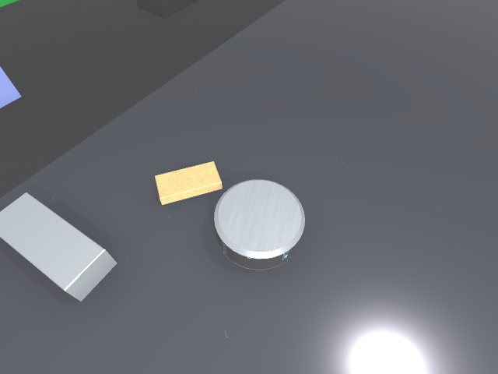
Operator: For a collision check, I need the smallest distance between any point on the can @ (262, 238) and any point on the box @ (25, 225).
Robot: 95 mm
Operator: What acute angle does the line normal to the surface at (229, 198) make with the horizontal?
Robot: 89 deg
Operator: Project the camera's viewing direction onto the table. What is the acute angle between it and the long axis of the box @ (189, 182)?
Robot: 69 deg
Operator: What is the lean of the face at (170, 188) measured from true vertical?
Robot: 90 deg
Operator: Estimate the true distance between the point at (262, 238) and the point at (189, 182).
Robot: 109 mm
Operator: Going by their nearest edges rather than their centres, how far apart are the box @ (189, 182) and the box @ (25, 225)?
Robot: 72 mm
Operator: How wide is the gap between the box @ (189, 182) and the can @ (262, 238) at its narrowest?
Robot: 22 mm
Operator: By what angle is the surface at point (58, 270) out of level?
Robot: 0 deg
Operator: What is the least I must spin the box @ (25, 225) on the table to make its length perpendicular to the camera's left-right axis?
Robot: 59 deg
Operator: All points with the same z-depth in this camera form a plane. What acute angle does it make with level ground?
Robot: 36 deg
